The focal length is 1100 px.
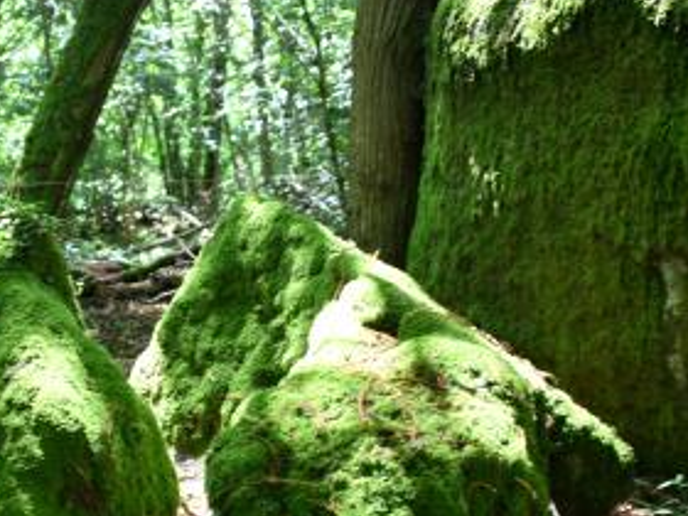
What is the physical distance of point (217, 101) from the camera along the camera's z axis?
1784 cm

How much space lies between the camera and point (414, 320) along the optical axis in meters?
4.45

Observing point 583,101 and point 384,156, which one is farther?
point 384,156

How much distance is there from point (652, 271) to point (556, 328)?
51 cm

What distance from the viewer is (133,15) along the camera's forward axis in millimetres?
9253

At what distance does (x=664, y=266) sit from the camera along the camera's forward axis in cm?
486

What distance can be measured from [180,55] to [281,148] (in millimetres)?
2087

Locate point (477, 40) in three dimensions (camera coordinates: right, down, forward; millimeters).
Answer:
(630, -1056, 5765)

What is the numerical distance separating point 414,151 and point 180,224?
567 centimetres

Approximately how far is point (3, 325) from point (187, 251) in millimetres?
5332

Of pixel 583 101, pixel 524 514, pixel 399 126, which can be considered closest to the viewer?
pixel 524 514

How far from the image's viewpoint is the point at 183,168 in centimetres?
2139

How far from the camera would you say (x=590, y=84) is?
5171 millimetres

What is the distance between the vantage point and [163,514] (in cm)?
425

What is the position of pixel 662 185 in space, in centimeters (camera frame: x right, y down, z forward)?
(127, -28, 485)

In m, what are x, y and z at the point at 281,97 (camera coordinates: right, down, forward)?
(-0.79, -1.93, 13.61)

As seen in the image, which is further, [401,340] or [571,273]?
[571,273]

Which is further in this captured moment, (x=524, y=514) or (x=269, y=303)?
(x=269, y=303)

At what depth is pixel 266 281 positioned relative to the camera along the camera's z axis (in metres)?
5.43

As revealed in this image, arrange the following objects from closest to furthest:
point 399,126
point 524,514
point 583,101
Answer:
point 524,514
point 583,101
point 399,126

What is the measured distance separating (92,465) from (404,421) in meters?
1.15

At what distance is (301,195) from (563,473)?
7.47 metres

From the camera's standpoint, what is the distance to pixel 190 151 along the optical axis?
21.4 metres
